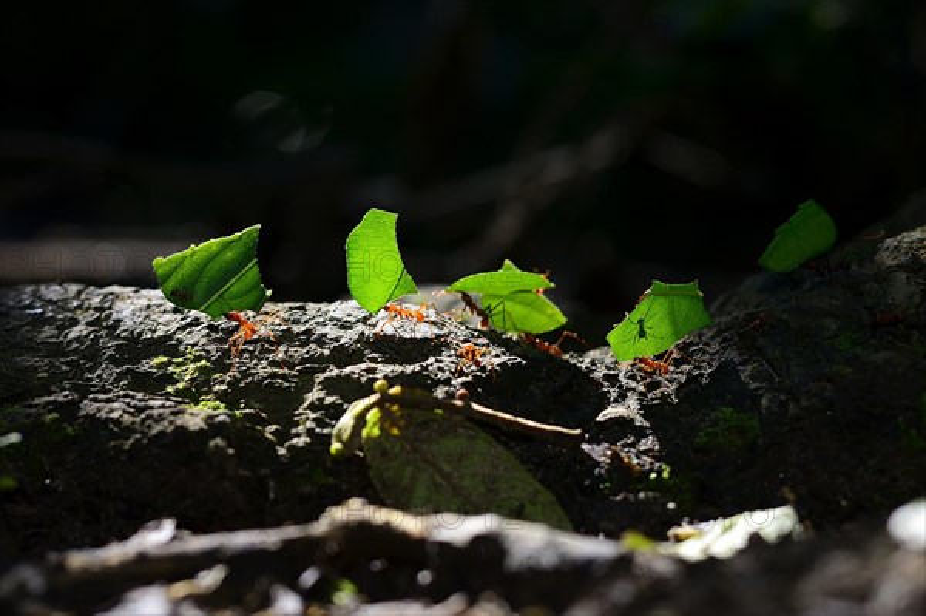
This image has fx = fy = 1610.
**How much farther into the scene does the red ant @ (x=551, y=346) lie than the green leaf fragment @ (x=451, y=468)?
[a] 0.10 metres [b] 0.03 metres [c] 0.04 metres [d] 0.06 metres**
[c] 0.04 metres

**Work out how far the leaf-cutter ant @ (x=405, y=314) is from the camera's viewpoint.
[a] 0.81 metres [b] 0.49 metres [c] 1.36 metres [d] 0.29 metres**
[d] 0.29 metres

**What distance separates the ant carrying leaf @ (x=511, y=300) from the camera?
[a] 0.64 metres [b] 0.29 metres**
[b] 0.29 metres

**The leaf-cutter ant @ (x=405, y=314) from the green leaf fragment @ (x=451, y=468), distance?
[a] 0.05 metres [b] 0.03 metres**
[a] 0.05 metres

